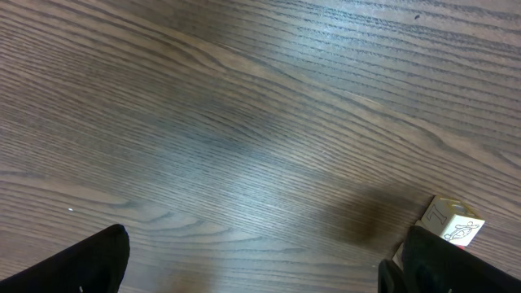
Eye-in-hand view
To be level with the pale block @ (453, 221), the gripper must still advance 11 cm.
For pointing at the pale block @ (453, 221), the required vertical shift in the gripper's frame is down.
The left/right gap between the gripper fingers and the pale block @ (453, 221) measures 17 cm right.
